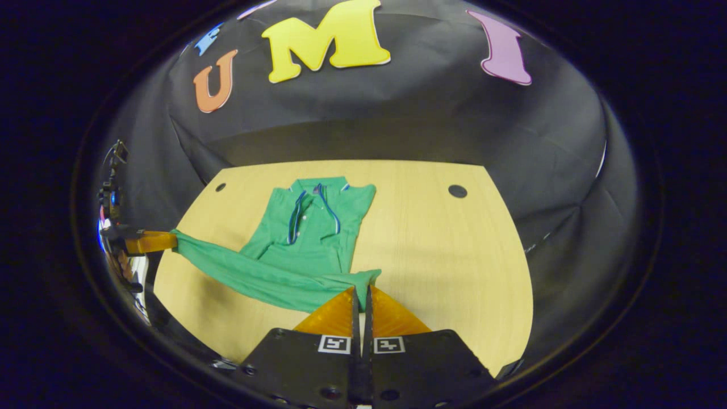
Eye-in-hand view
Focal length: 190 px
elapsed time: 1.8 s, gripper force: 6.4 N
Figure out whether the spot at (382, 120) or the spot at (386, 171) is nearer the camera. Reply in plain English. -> The spot at (382, 120), by the look of it.
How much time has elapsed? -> 1.8 s
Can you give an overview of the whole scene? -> A green shirt with a collar is spread on a pale wooden table, and its lower part is held by a black gripper with orange fingers in front and by another orange gripper finger at the left. Behind the table hangs a dark covering with large colored letters on it. The wide round view fades to black at the edges of the picture.
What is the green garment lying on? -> It is lying on a light wooden table.
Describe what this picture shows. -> A fisheye view shows a gripper with orange fingers holding part of a green shirt over a table, with colorful letters on a dark backdrop behind it.
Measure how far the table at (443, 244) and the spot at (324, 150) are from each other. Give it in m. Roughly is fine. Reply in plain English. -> They're about 0.46m apart.
